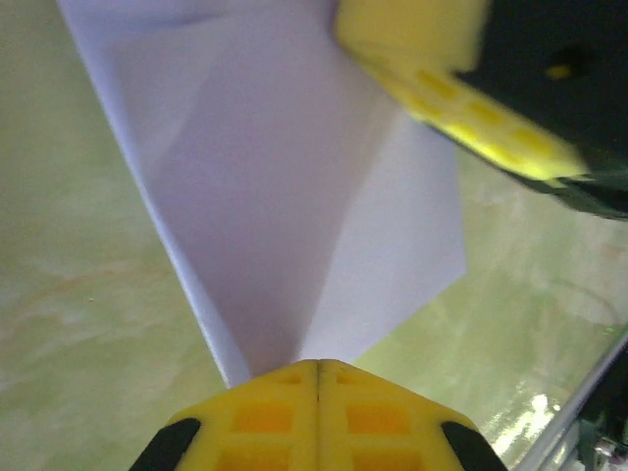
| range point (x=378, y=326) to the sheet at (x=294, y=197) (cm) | 5.4 |
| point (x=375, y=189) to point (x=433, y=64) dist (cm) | 4.6 |
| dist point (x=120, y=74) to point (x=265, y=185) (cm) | 3.7 |
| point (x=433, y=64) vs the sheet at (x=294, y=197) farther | sheet at (x=294, y=197) |
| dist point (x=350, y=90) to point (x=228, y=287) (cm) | 5.9 |
